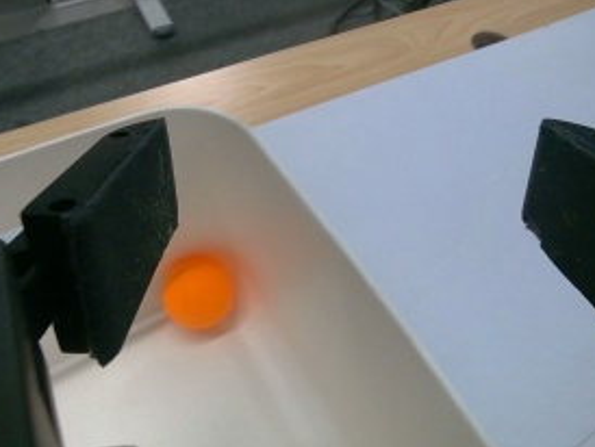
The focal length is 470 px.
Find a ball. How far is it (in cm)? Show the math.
Location: (198, 291)
Opposite edges: (198, 254), (198, 330)
Size in the image = 330 - 254 = 76 px
Actual size ~ 4.3 cm
Depth = focal length * actual size / size in the image = 470 * 4.3 / 76 = 26.6 cm
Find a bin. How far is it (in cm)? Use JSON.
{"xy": [318, 254], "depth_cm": 17.9}
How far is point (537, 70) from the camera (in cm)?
47.0
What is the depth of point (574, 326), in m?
0.310
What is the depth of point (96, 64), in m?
1.417
